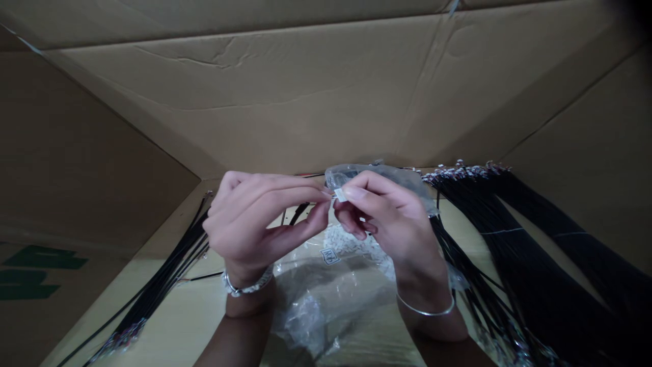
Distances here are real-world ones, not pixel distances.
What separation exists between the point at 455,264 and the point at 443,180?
0.291 meters

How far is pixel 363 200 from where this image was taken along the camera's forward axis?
4.33 inches

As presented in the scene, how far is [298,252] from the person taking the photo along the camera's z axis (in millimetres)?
370

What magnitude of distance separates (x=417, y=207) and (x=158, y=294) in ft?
1.785

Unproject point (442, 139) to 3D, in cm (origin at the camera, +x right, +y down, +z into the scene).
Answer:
(35.3, -17.7, 47.6)

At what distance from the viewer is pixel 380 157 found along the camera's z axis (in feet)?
1.754

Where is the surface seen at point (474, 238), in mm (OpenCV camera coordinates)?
(356, 170, 377)

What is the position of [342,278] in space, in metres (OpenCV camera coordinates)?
(0.038, 0.257, 0.330)

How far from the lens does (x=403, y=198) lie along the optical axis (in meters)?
0.121

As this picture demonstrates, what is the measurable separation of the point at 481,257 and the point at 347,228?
1.394 feet

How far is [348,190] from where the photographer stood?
11.9 centimetres

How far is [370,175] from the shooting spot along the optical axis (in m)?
0.125

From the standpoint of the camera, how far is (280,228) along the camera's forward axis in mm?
123

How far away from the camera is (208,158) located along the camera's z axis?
1.756ft

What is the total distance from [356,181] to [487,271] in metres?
0.441

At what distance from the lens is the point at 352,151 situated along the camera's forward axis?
1.704 feet
